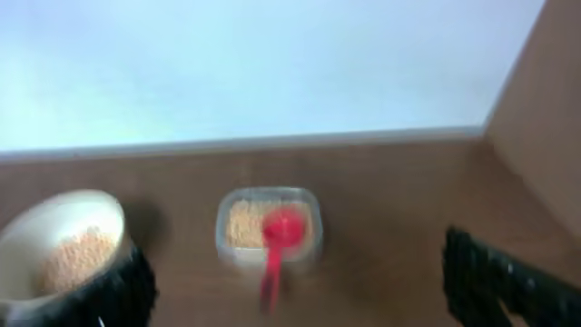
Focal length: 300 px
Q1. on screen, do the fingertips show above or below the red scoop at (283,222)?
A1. below

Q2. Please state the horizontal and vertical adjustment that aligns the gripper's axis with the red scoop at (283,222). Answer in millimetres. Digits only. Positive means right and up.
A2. -9, -207

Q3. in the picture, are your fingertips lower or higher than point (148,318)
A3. higher

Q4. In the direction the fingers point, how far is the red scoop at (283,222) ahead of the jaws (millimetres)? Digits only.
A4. 309

